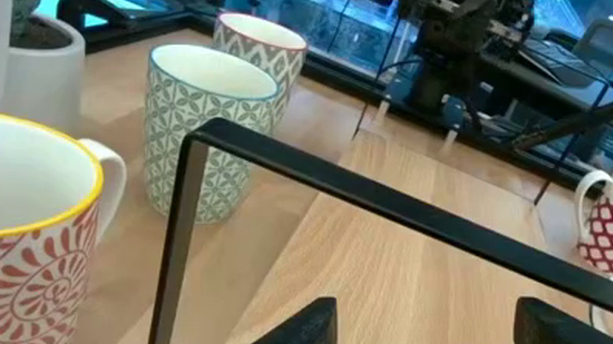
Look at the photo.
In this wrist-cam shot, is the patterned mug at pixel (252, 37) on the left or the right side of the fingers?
Left

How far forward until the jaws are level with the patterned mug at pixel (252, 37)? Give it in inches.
13.2 in

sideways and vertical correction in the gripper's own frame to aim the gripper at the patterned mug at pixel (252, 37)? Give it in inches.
4.5 in to the left, 2.5 in up

